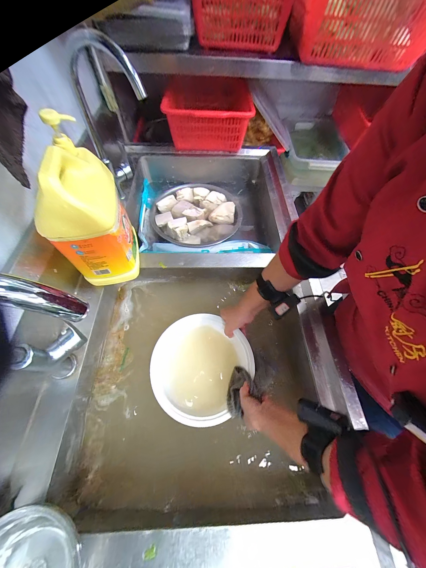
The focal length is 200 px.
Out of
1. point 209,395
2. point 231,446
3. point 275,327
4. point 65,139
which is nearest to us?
point 65,139

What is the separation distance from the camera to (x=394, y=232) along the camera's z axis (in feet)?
0.631

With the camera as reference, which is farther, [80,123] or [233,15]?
[233,15]

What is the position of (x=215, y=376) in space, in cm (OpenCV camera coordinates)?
(0.7, 25.0, 53.4)

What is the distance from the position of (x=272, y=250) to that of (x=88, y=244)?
1.918ft

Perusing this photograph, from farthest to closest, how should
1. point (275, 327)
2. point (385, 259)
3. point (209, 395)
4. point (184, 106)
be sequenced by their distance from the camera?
point (184, 106), point (275, 327), point (209, 395), point (385, 259)

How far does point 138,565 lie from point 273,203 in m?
0.903

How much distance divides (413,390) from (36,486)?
59.1 centimetres

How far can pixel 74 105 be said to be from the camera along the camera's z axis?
50.1 cm

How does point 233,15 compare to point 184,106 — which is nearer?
point 233,15

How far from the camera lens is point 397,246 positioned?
192 millimetres

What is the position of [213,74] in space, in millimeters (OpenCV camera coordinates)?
(3, -745, 702)

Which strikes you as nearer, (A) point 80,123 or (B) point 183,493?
(B) point 183,493

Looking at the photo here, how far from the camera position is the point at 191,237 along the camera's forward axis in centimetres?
80.6

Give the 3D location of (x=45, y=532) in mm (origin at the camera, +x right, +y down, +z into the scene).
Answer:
(-261, 388, 307)

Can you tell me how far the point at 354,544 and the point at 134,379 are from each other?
0.563 meters

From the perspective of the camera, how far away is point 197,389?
0.512 meters

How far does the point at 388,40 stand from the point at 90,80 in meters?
0.917

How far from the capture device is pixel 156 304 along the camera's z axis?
1.977ft

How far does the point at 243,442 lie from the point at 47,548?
35.7cm

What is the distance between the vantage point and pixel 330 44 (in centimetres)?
58.3

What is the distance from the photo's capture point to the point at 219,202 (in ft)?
2.947

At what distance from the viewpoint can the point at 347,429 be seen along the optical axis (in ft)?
0.948
